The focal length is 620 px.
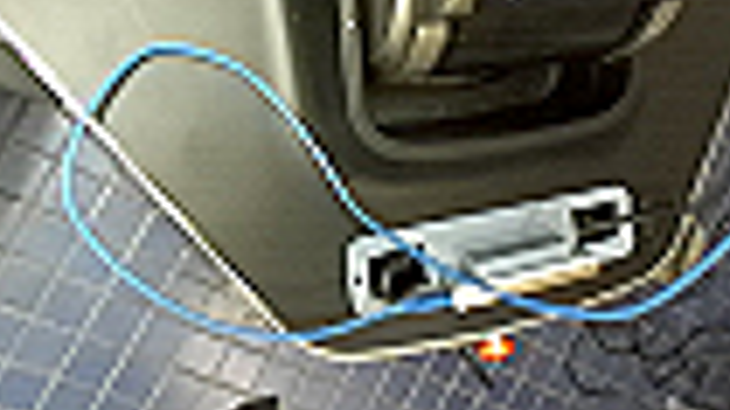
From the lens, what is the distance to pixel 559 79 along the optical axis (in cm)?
46.4

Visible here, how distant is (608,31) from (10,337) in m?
0.658

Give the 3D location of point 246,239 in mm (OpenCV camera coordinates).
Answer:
(-71, 21, 376)

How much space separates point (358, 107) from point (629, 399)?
2.760 ft

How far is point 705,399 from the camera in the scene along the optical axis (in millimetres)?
1044

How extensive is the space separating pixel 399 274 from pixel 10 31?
0.261 m

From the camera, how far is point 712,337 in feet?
3.331

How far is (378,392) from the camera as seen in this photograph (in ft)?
2.743

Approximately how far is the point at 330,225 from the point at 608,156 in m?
0.212

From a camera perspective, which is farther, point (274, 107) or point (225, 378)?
point (225, 378)

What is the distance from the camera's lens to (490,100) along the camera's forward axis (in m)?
0.460

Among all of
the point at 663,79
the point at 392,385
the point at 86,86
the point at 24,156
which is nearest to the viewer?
the point at 86,86

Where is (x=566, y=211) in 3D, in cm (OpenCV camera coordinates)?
(14.2, 0.5, 44.0)

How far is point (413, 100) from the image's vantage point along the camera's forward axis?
17.37 inches

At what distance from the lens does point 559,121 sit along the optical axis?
0.418 meters

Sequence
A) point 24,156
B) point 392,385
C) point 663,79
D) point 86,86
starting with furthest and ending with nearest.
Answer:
point 392,385 → point 24,156 → point 663,79 → point 86,86

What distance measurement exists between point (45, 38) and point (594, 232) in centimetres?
37.1

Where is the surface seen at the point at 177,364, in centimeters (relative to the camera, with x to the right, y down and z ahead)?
(-22.1, 18.8, 74.0)

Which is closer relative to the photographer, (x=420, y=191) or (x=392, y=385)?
(x=420, y=191)

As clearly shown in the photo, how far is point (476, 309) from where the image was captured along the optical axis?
16.51 inches

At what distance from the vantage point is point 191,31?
0.352 metres

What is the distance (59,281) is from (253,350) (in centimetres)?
23.4

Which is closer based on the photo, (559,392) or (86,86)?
(86,86)
